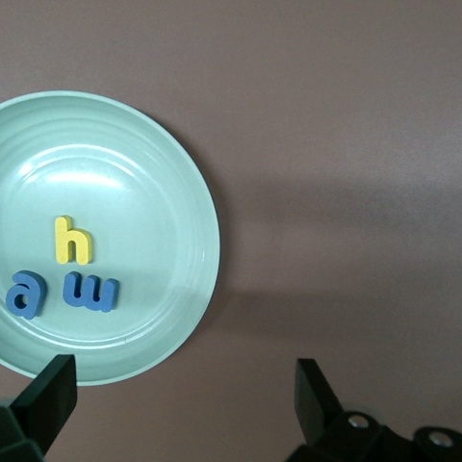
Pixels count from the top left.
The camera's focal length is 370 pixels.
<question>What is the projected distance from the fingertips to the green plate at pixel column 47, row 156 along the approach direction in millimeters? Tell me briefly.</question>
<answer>Roughly 102mm.</answer>
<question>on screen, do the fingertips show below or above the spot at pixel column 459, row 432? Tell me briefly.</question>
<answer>In the picture, the fingertips are above the spot at pixel column 459, row 432.</answer>
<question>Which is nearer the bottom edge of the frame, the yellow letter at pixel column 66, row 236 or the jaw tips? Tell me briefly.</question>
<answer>The jaw tips are nearer the bottom of the frame than the yellow letter at pixel column 66, row 236.</answer>
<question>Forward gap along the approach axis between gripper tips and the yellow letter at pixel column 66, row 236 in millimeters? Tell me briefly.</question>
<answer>101mm from the fingertips.</answer>
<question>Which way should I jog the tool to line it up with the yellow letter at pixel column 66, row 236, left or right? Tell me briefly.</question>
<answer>The yellow letter at pixel column 66, row 236? left.</answer>
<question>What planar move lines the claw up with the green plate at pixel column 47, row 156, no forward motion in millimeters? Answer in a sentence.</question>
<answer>Move 102mm left and 108mm up.</answer>
